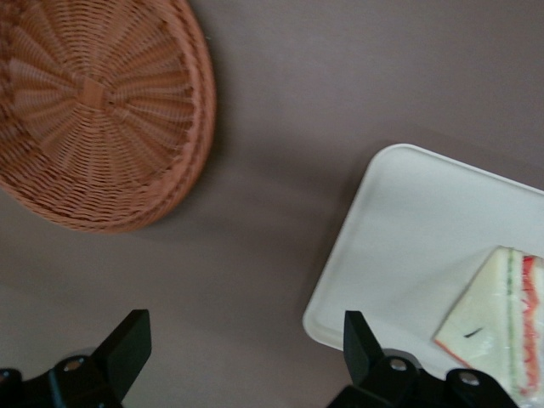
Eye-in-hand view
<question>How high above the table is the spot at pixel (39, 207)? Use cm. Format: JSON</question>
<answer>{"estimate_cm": 5.2}</answer>
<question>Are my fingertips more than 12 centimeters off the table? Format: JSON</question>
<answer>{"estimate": true}</answer>
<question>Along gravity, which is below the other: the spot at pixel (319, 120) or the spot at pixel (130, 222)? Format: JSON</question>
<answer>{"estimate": "spot at pixel (319, 120)"}</answer>
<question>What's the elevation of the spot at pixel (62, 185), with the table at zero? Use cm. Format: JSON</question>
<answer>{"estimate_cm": 2.1}</answer>
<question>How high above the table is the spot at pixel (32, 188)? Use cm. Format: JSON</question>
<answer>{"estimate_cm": 3.9}</answer>
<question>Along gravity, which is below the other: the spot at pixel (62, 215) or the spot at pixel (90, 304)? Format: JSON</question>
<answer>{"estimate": "spot at pixel (90, 304)"}</answer>
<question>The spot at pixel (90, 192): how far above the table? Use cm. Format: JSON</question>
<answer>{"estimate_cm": 1.6}</answer>
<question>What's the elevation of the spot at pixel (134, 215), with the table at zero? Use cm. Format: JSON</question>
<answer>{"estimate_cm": 5.4}</answer>
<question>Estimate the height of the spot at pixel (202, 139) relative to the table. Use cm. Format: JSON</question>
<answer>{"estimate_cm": 5.7}</answer>
